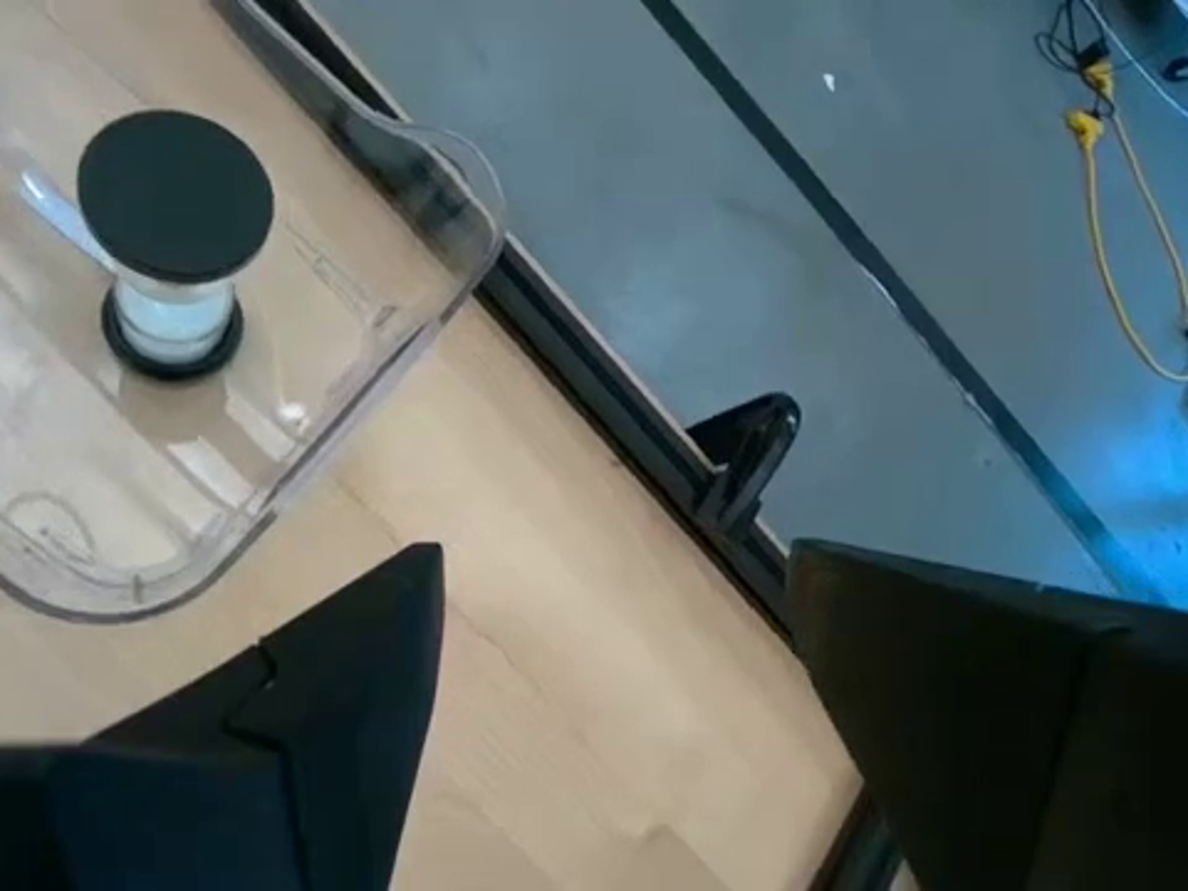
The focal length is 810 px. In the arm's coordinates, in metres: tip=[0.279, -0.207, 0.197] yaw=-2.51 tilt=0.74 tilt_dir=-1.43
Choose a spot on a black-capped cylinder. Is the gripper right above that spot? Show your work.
Black-capped cylinder: pixel (176, 236)
Spot straight below the gripper: (351, 634)
Offset right in the picture ≈ -0.069 m
Offset up in the picture ≈ 0.094 m
Picture right, in the arm's axes = (cos(yaw), sin(yaw)) = (cos(-2.51), sin(-2.51)) = (-0.807, -0.590)
Picture up, in the arm's axes = (-sin(yaw), cos(yaw)) = (0.590, -0.807)
Move = offset right · picture right + offset up · picture up = -0.069 · (-0.807, -0.590) + 0.094 · (0.590, -0.807) = (0.111, -0.035) m
Target = tip + move = (0.279, -0.207) + (0.111, -0.035) = (0.390, -0.242) m
Length of the move = √(0.111² + (-0.035)²) = 0.116 m
Lined up (within 0.02 m)? 0.116 ≥ 0.02, so no
